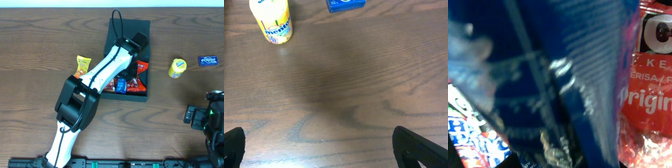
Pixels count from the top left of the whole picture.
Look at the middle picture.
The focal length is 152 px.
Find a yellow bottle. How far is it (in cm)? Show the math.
Location: (272, 21)
Edge pixels: (257, 23), (290, 17)
Size in pixels = √((290 - 257)² + (23 - 17)²) = 34 px
Actual size ≈ 5.3 cm
Depth = focal length · actual size / size in pixels = 152 · 5.3 / 34 = 23.7 cm
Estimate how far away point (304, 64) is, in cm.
28.8
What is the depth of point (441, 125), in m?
0.262
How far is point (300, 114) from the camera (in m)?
0.262
